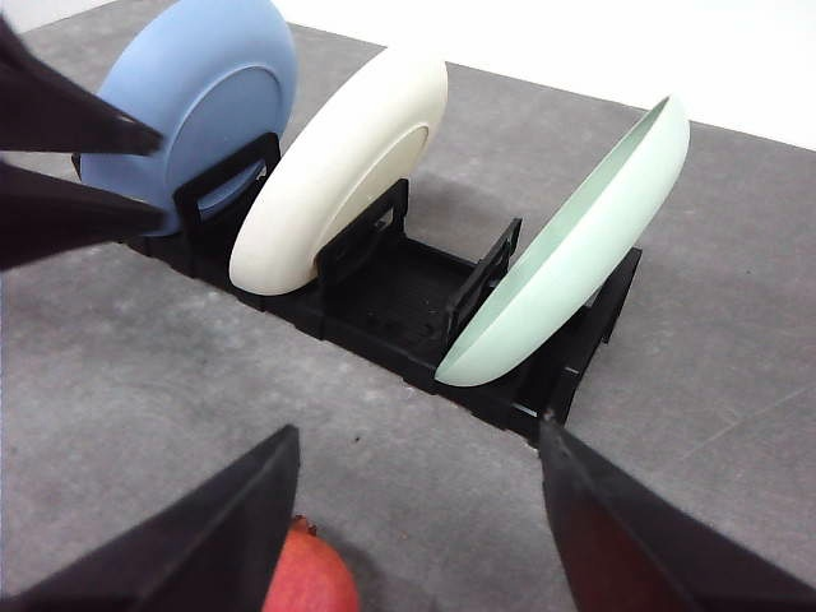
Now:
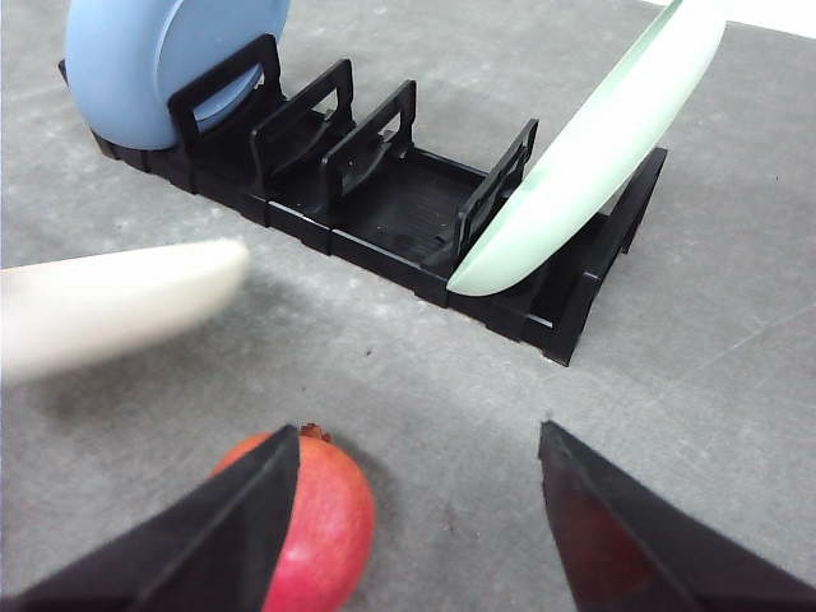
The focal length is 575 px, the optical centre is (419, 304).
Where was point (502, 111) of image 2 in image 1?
[490, 204]
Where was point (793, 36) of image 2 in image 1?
[761, 137]
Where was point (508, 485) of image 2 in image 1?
[493, 579]
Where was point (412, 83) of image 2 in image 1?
[405, 181]
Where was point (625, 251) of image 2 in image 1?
[606, 341]
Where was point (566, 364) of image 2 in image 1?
hidden
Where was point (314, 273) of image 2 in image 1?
[306, 357]
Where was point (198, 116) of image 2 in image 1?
[201, 206]
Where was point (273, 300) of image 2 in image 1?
[265, 384]
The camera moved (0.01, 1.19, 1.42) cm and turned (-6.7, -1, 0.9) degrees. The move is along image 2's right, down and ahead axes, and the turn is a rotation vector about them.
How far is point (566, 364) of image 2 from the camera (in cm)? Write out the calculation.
Same point in image 1: hidden, so can't triangulate
Estimated depth ≈ 33.9 cm
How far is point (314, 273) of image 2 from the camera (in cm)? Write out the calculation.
Same point in image 1: (306, 357)
Lens distortion: small
With the camera's turn undone = (306, 357) rotated by (6.7, 1, -0.9) degrees = (317, 291)
Shift in y = 291 - 273 = 18 px
Pixels from centre = 291 - 304 = -13 px
Depth = (focal length · move down - pixels from centre · move ahead) / shift = (575 · 1.19 - (-13) · 1.42) / 18 = (684.25 - (-18.46)) / 18 = 702.71 / 18 = 39.0 cm
